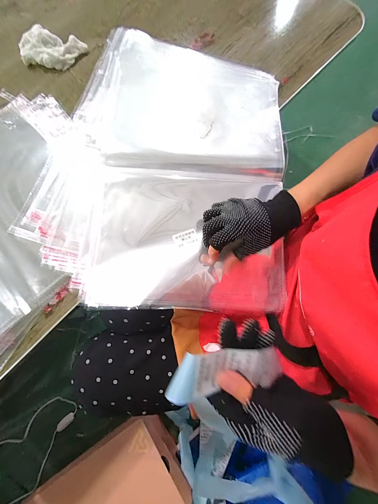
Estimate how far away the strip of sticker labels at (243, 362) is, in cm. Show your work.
Opposite edges: (164, 392), (281, 366)
Actual size ≈ 10.8 cm
Size in the image = √((281 - 164)² + (392 - 366)²) = 120 px
Focal length ≈ 210 px
Distance from the camera = focal length · actual size / size in the image = 210 · 10.8 / 120 = 18.9 cm
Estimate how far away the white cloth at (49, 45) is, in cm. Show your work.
Opposite edges: (23, 33), (87, 53)
Actual size ≈ 12.6 cm
Size in the image = √((87 - 23)² + (53 - 33)²) = 67 px
Distance from the camera = focal length · actual size / size in the image = 210 · 12.6 / 67 = 39.5 cm
